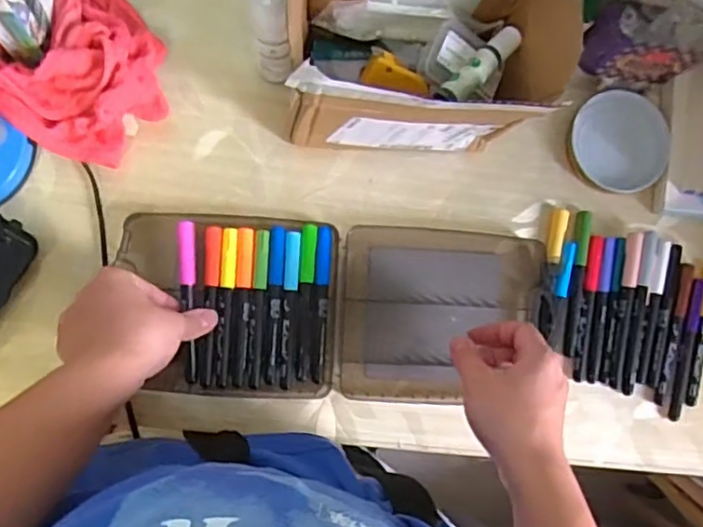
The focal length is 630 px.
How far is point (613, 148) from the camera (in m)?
0.563
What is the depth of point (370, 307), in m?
0.527
